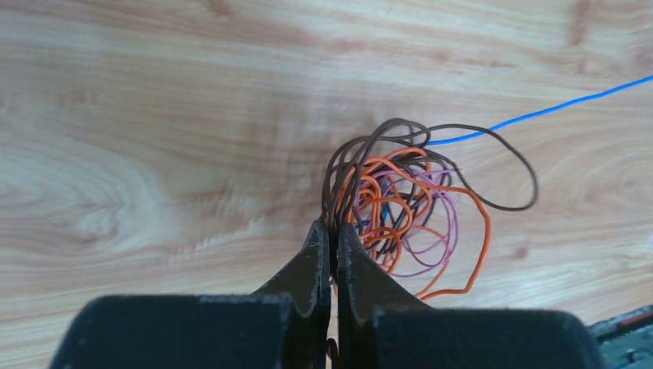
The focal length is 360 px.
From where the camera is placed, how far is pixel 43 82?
0.125 m

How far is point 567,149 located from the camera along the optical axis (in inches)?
9.77

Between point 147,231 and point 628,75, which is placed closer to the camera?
point 147,231

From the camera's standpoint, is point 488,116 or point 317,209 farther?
point 488,116

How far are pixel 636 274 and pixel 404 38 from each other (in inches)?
16.19

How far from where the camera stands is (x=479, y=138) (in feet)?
0.697

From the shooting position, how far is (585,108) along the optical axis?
0.239 m

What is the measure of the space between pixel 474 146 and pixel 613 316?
35.8cm

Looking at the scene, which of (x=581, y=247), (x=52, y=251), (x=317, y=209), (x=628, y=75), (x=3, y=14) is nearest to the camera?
(x=3, y=14)

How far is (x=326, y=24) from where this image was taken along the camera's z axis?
0.153 meters

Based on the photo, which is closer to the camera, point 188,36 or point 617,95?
point 188,36

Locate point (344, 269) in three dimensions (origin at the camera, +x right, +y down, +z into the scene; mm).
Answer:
(5, 22, 94)

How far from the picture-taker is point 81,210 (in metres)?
0.145

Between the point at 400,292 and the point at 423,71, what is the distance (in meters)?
0.135

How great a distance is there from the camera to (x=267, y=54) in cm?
14.9

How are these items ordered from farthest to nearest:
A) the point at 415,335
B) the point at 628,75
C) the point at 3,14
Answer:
the point at 628,75, the point at 3,14, the point at 415,335

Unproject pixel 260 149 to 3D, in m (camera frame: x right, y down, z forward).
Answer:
(-0.030, -0.016, 0.163)

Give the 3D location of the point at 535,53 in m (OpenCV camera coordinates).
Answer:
(0.123, -0.077, 0.204)

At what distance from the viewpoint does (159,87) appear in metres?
0.139

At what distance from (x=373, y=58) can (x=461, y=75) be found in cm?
5.5

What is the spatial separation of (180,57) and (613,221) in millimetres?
373

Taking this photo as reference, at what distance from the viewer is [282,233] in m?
0.185

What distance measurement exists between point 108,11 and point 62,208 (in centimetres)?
7.7
